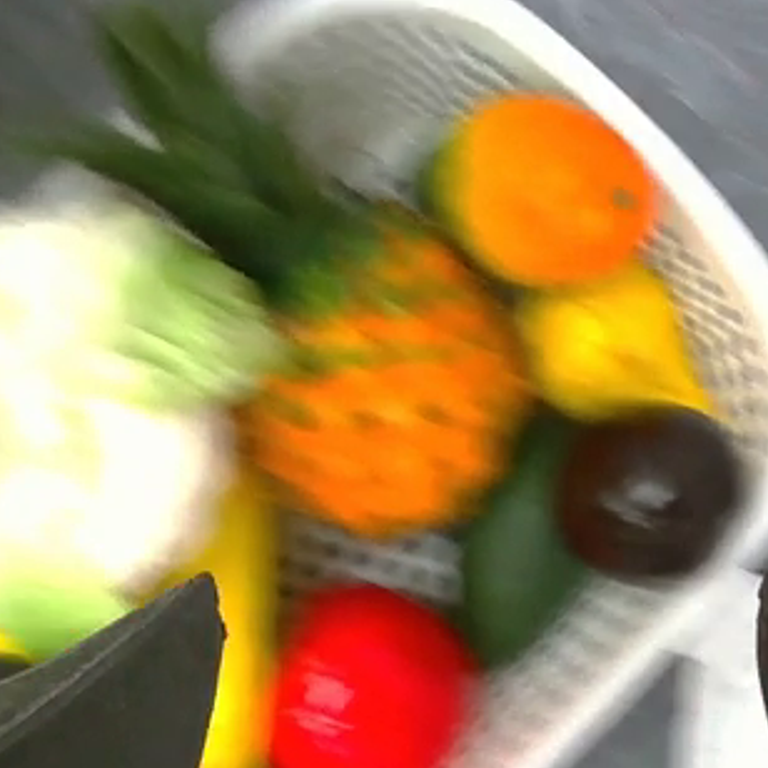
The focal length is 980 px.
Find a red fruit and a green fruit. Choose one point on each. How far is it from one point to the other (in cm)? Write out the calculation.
Red fruit: pixel (380, 681), depth: about 32.8 cm
Green fruit: pixel (522, 574), depth: about 34.9 cm
Offset across the image: about 5.9 cm
Depth offset = 34.9 - 32.8 = 2.1 cm
Straight-line distance = sqrt(offset across the image^2 + depth offset^2) = sqrt(5.9^2 + 2.1^2) = 6.3 cm
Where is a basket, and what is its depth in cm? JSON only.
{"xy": [372, 51], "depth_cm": 33.9}
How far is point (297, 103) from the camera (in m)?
0.34
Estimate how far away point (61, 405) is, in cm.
24.3
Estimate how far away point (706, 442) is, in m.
0.31
